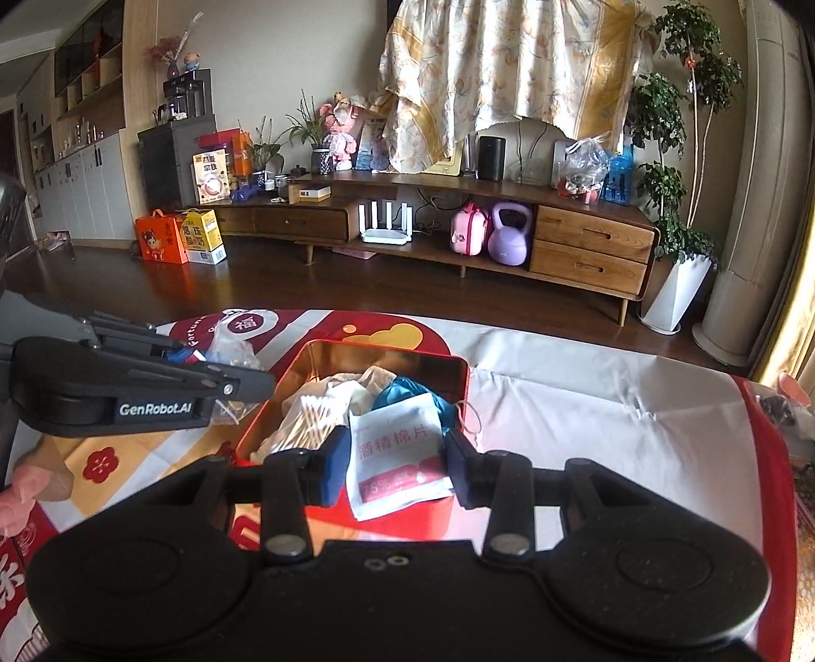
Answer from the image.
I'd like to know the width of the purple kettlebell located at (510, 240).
I'd estimate 13.9 centimetres.
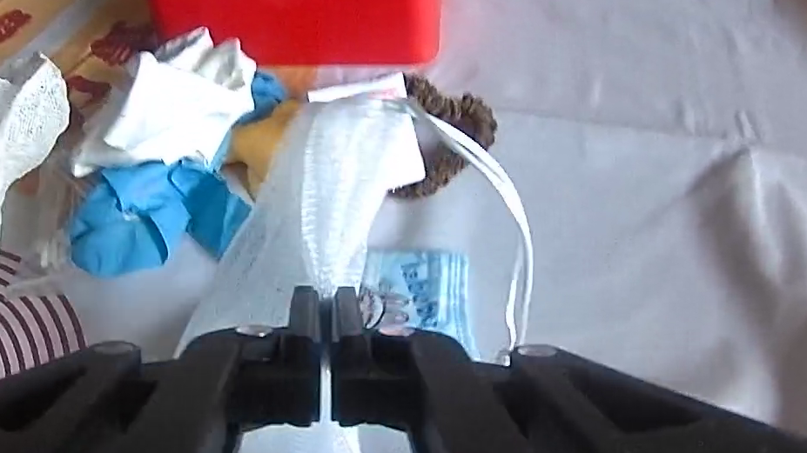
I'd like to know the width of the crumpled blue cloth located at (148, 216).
I'd estimate 4.8 centimetres.
